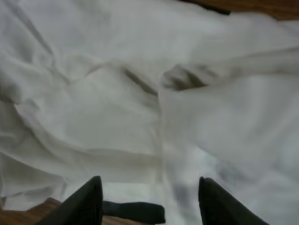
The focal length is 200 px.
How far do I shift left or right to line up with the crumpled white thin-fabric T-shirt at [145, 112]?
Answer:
0.3 inches to the left.
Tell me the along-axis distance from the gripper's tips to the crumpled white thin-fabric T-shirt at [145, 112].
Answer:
2.8 inches.
